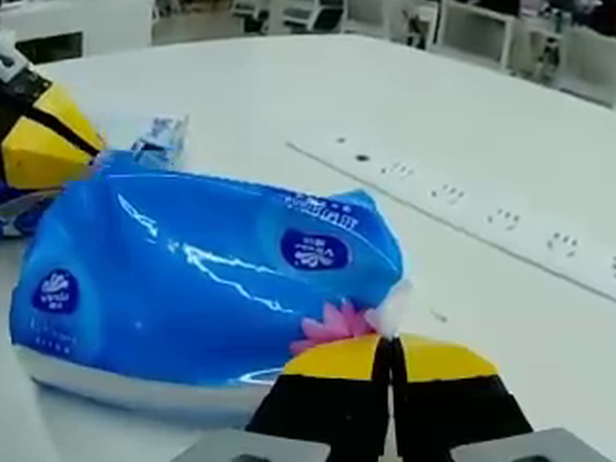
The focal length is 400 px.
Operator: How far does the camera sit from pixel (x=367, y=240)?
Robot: 13.6 cm
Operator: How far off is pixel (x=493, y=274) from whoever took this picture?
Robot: 20.0 cm
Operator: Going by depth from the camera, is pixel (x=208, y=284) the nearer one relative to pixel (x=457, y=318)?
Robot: yep
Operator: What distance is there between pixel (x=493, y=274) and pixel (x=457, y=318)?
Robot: 4.4 cm
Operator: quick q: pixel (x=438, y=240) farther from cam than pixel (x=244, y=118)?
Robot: nope
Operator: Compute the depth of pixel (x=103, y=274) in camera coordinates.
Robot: 11.8 cm
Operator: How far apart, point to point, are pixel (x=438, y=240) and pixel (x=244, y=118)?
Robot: 22.7 cm
